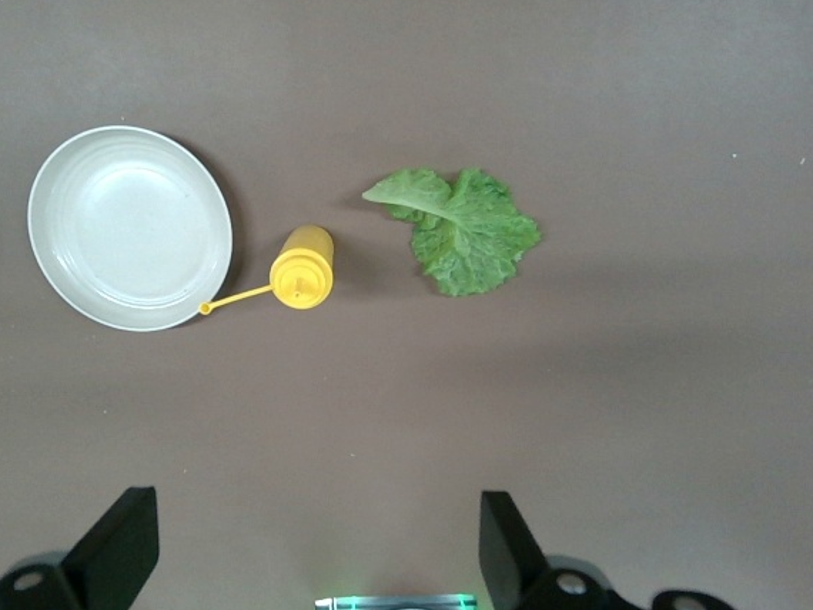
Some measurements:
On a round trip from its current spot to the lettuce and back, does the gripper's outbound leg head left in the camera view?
no
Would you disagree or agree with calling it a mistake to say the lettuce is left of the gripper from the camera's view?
agree
